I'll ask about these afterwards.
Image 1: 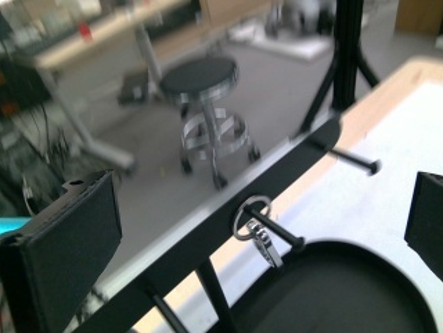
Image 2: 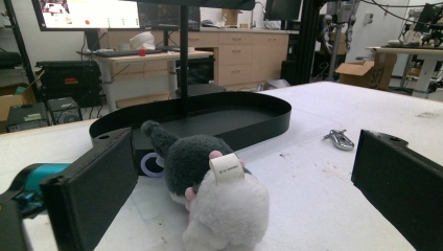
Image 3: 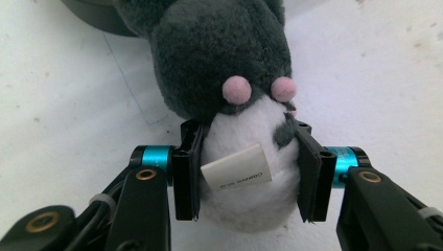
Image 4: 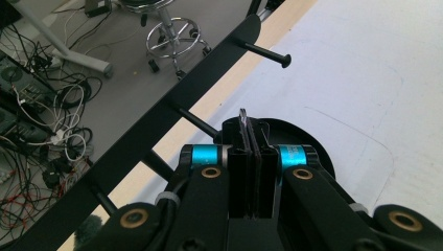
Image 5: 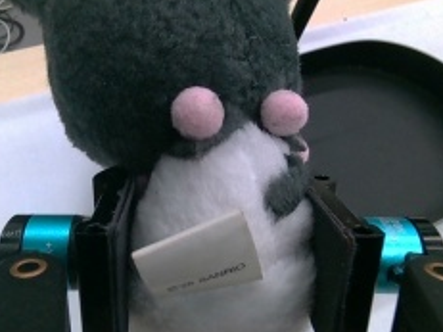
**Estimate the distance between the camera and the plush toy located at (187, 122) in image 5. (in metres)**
0.07 m from the camera.

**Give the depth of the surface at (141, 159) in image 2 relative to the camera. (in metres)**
0.22 m.

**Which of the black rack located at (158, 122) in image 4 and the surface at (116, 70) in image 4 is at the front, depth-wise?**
Should be the black rack located at (158, 122) in image 4.

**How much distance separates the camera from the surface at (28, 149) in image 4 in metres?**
1.11 m or so.

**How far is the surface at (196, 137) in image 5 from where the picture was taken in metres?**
It's about 0.07 m away.

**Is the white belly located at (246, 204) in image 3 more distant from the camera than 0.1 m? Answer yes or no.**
no

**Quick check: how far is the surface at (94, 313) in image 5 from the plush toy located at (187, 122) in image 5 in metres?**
approx 0.04 m

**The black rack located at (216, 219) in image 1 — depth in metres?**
Close to 0.16 m.

